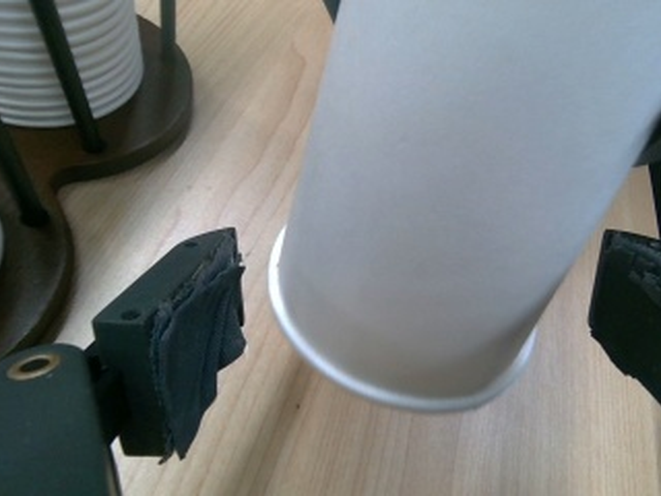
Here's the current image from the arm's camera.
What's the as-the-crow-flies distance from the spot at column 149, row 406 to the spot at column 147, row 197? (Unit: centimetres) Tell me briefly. Just about 14.3 centimetres.
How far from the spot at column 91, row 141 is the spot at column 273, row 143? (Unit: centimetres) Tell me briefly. Straight line: 7.9 centimetres.
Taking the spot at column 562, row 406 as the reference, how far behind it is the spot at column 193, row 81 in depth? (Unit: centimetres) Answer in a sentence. The spot at column 193, row 81 is 3.5 centimetres farther back.
